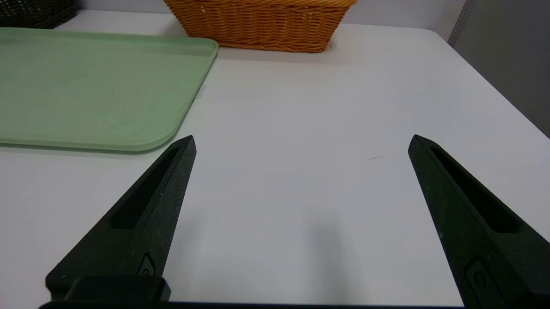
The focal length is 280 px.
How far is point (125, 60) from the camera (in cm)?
40.4
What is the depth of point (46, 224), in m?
0.203
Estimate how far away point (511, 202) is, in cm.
23.4
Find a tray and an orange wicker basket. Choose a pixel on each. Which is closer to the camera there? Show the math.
Tray: at (98, 88), depth ≈ 34.3 cm
Orange wicker basket: at (272, 25), depth ≈ 41.3 cm
Depths: 34.3 < 41.3
Answer: tray
